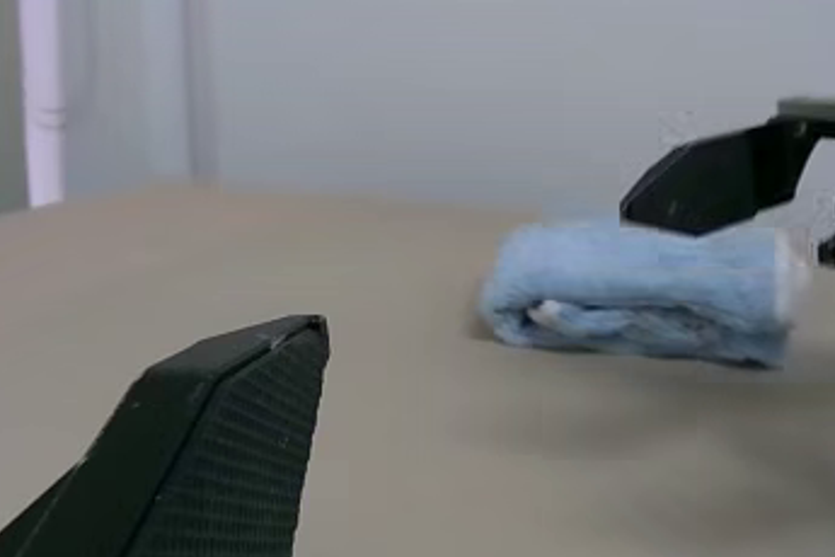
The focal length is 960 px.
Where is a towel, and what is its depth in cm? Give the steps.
Pixel: (572, 289)
Opposite edges: (492, 274), (791, 299)
Size in pixels = √((791 − 492)² + (299 − 274)²) = 300 px
Actual size ≈ 13.7 cm
Distance = focal length × actual size ÷ size in pixels = 960 × 13.7 ÷ 300 = 43.8 cm
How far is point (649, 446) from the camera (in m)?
0.36
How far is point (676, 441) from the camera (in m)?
0.36
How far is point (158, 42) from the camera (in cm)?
86.5
